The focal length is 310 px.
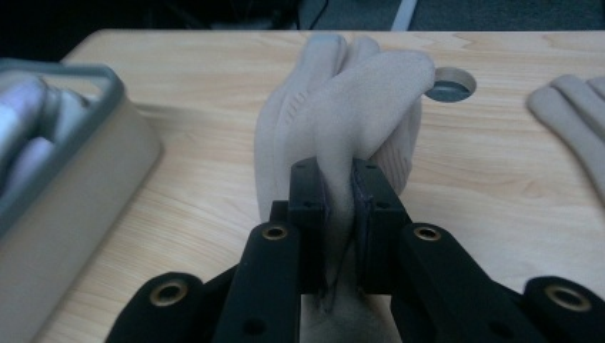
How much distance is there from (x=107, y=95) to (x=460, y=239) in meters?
0.281

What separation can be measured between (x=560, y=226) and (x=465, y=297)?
206 millimetres

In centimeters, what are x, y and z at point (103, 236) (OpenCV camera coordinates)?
(-16.9, 5.6, 26.2)

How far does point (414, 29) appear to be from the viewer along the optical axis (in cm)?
132.9

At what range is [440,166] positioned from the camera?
0.800 ft

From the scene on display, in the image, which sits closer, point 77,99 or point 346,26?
point 77,99

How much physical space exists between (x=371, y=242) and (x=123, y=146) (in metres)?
0.256

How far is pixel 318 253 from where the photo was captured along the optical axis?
79 millimetres

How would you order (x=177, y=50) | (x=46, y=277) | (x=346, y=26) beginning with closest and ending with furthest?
(x=46, y=277) → (x=177, y=50) → (x=346, y=26)

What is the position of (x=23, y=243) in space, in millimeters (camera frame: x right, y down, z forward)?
(-183, 48, 203)

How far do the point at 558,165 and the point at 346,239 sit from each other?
218mm

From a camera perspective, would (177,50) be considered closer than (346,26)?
Yes

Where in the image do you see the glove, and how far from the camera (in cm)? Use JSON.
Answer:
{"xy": [357, 107], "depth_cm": 11.3}

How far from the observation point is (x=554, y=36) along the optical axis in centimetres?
29.8

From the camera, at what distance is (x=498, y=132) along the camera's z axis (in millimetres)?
251

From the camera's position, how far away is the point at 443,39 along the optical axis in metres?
0.330

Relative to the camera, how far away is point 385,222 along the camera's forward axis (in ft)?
0.245

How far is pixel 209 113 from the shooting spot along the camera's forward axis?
33.7 cm
